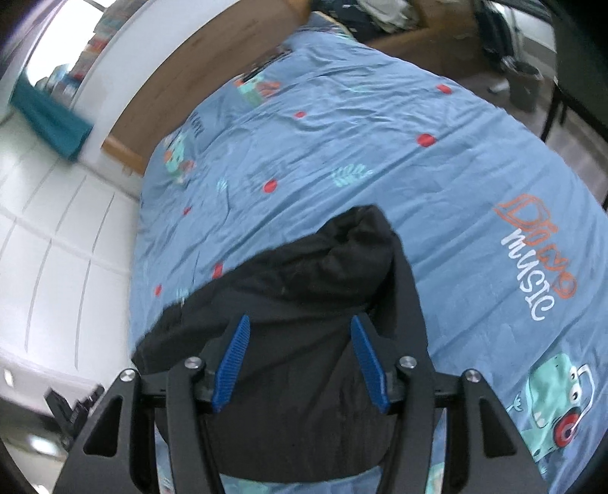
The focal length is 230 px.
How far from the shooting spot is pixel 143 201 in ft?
3.549

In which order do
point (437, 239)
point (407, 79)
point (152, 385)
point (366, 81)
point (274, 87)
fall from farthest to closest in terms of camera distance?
point (274, 87) → point (366, 81) → point (407, 79) → point (437, 239) → point (152, 385)

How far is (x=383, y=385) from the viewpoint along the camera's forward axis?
0.216ft

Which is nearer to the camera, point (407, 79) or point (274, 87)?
point (407, 79)

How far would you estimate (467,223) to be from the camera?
28.3 centimetres

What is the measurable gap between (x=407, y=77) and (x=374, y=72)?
131 millimetres

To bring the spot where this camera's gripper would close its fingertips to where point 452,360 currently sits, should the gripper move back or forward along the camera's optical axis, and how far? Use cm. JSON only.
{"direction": "forward", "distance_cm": 10.3}

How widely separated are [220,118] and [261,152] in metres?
0.495

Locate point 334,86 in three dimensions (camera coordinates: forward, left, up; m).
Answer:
(0.615, -0.111, 0.564)

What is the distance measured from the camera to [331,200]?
43.9cm

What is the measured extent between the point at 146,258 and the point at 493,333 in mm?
1132

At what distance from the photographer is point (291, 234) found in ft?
1.501

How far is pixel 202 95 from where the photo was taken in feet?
3.388

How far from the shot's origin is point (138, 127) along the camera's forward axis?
1.035m

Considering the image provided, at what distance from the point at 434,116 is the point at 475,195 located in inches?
9.12

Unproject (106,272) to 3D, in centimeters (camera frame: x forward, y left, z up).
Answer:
(101.4, 114.8, -9.3)

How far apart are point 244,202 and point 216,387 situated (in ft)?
1.875

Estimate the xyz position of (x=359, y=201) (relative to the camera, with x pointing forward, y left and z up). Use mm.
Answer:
(405, -105, 99)

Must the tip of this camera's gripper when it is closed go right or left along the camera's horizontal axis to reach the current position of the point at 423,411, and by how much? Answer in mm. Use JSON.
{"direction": "right", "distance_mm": 34}

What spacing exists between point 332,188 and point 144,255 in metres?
0.884

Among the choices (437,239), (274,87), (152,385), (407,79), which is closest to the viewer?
(152,385)

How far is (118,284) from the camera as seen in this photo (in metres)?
1.069

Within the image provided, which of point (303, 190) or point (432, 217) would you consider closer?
point (432, 217)

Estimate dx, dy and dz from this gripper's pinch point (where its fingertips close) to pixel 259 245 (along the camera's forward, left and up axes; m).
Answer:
(0.366, 0.091, 0.061)

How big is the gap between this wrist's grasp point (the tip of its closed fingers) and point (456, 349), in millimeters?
241

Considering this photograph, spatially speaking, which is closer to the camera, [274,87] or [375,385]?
[375,385]

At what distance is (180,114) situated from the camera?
1.083m
